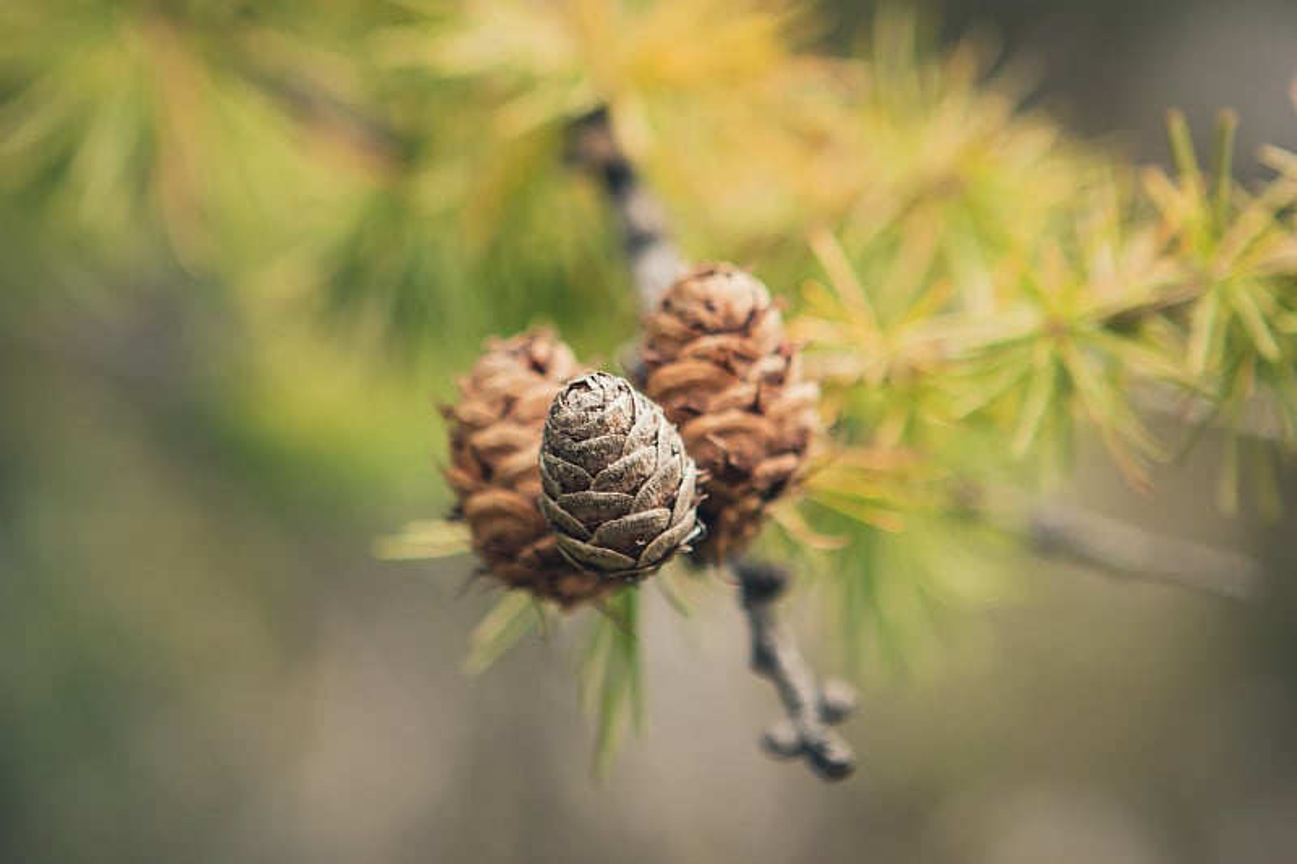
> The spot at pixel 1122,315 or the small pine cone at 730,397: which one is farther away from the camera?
The spot at pixel 1122,315
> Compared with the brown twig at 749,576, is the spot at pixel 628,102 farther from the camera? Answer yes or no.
Yes
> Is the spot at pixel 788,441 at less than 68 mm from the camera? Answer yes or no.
No
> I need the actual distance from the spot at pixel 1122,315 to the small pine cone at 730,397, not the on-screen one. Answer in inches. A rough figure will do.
2 in
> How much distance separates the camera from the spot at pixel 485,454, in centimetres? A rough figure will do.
15 cm
